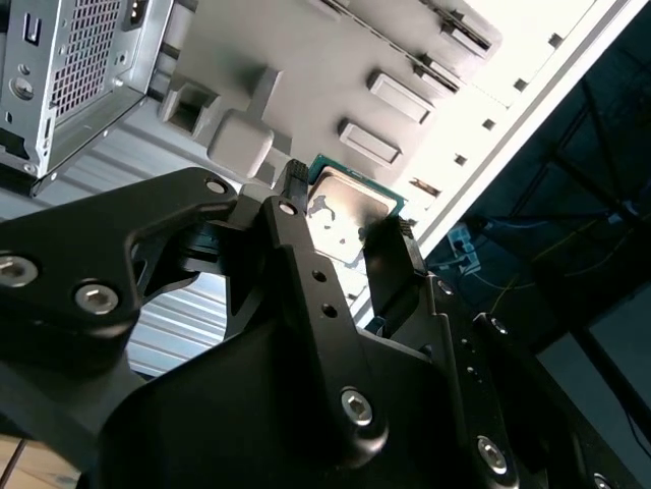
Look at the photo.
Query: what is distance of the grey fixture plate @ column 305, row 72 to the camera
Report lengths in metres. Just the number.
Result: 0.329
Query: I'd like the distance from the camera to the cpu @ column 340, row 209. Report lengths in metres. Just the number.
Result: 0.148
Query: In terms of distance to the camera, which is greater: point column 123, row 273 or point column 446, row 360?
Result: point column 446, row 360
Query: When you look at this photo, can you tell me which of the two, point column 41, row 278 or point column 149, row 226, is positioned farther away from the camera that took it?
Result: point column 149, row 226
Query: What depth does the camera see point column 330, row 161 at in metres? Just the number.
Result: 0.141
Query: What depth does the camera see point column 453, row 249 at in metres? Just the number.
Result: 1.455
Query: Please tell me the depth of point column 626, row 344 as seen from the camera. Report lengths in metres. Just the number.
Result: 1.199
